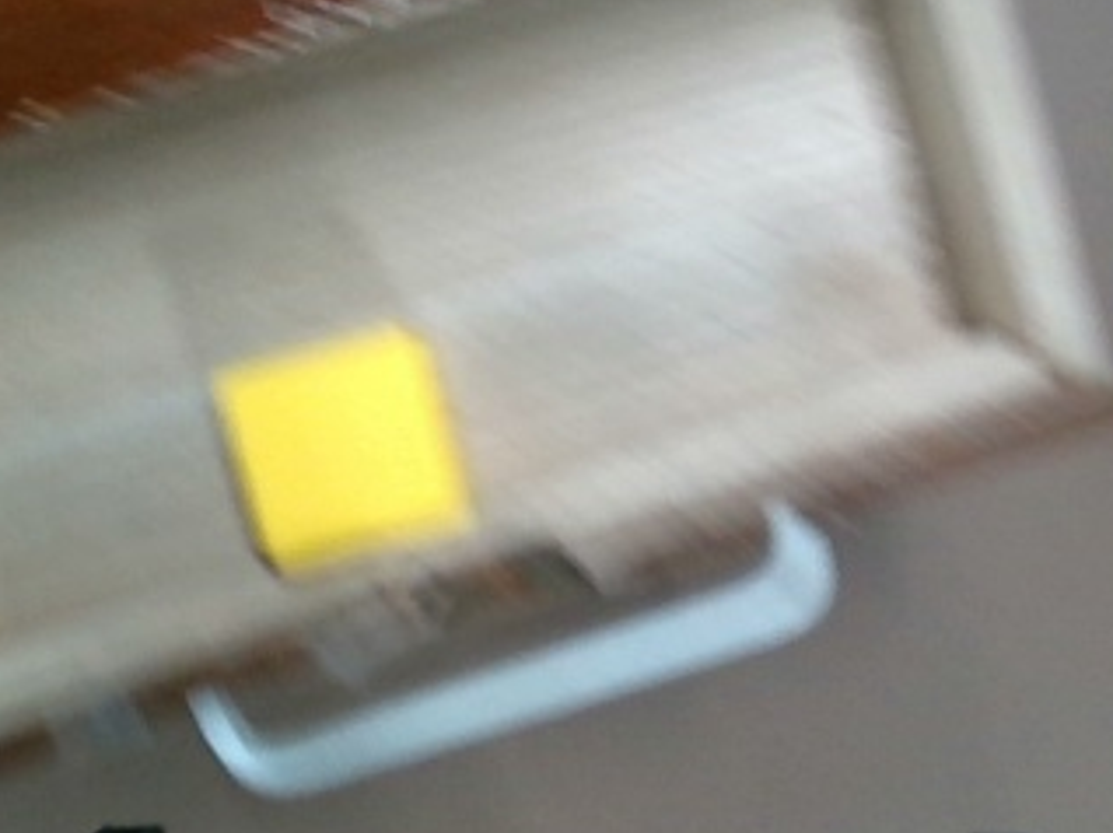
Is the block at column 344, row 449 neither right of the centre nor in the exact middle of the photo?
yes
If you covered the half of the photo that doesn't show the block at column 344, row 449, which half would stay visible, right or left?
left
